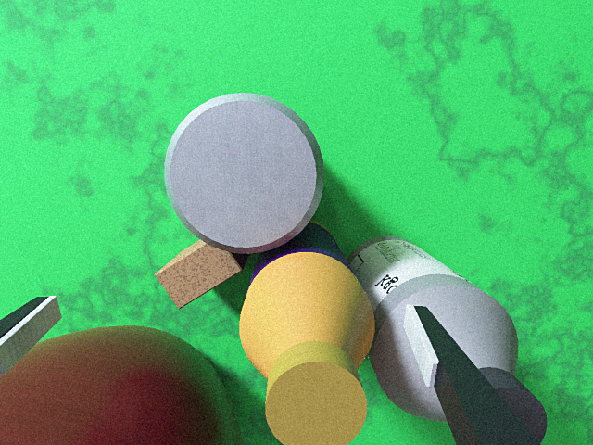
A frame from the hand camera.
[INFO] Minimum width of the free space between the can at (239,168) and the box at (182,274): 5 millimetres
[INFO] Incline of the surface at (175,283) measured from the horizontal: 0 degrees
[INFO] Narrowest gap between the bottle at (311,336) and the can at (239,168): 4 millimetres
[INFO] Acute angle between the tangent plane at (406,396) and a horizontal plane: 57 degrees
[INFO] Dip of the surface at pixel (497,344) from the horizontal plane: 57 degrees
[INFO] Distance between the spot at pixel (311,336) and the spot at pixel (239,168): 83 millimetres
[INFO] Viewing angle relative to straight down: 9 degrees
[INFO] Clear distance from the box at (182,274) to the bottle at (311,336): 7 millimetres
